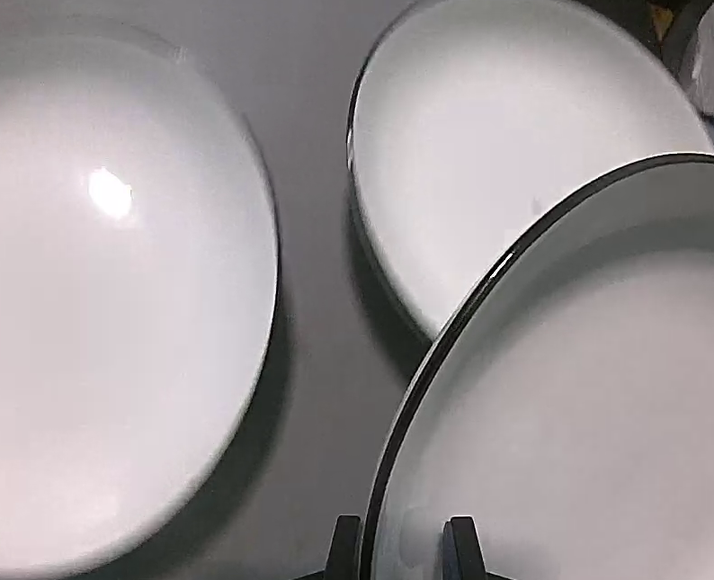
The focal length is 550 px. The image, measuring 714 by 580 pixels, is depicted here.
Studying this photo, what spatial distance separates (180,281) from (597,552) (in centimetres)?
15.8

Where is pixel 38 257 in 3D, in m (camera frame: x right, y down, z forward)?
(-0.110, -0.016, 0.169)

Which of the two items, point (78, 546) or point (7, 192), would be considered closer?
point (78, 546)

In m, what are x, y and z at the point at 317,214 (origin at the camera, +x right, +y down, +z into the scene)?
(-0.014, -0.028, 0.200)

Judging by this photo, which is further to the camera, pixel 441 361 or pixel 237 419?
pixel 237 419

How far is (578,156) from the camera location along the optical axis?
0.22 m

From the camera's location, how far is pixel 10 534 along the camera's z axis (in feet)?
0.44

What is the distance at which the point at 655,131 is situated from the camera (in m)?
0.22

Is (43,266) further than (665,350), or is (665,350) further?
(43,266)

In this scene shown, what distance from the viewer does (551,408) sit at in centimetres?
13.2

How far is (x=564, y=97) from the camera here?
0.22 m

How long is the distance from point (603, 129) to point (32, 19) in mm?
251

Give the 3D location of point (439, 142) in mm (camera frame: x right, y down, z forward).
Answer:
(30, -56, 201)

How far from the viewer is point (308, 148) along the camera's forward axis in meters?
0.20

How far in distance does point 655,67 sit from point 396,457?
8.16 inches

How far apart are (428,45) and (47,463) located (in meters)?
0.19

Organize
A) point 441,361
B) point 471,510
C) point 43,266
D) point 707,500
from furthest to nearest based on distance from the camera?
point 43,266
point 707,500
point 471,510
point 441,361

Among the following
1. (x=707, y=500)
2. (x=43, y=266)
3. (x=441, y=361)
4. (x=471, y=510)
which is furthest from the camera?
(x=43, y=266)

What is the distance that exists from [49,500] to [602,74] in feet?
0.88

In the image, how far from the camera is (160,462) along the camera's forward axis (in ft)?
0.51

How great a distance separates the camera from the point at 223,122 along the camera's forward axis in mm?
166

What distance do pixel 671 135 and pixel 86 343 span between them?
0.822 feet

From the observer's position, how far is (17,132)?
16.4cm
